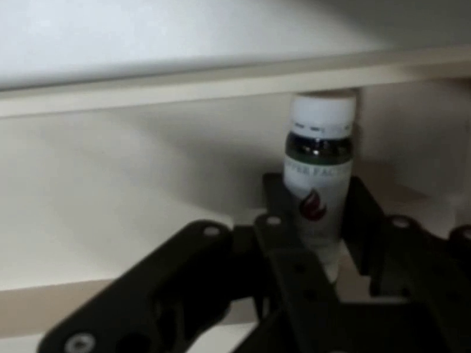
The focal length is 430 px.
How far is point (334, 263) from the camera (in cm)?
16.1
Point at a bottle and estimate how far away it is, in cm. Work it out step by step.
Pixel: (318, 177)
Endpoints: (282, 180), (349, 186)
Apparent span = sqrt((349 - 282)**2 + (186 - 180)**2) = 67 px
Physical span ~ 2.3 cm
Depth = focal length * physical span / apparent span = 430 * 2.3 / 67 = 14.8 cm
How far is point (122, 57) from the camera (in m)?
0.15
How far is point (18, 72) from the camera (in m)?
0.15
